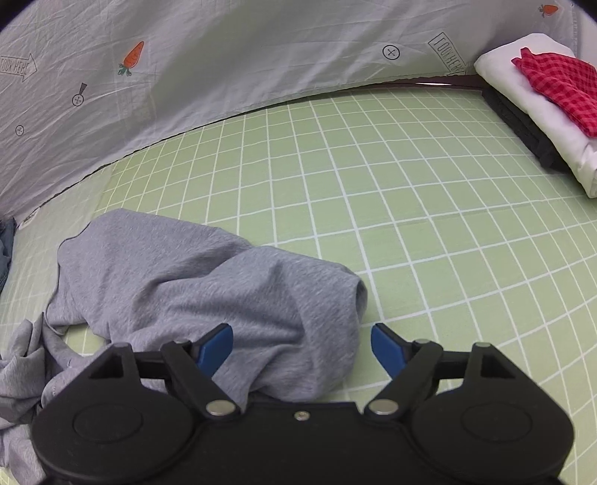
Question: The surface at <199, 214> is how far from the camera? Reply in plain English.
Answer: Roughly 298 millimeters from the viewpoint.

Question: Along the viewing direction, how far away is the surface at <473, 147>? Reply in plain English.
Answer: That's 321 millimeters.

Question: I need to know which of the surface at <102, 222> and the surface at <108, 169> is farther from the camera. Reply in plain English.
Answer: My answer is the surface at <108, 169>.

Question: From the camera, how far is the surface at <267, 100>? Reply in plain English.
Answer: About 426 millimeters.

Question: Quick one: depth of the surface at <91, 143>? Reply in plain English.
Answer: Around 408 millimeters.

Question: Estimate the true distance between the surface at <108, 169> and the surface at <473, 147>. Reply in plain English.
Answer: Estimated: 630 millimeters.

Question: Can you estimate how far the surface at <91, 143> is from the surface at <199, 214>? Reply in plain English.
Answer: Best guess: 384 millimeters.

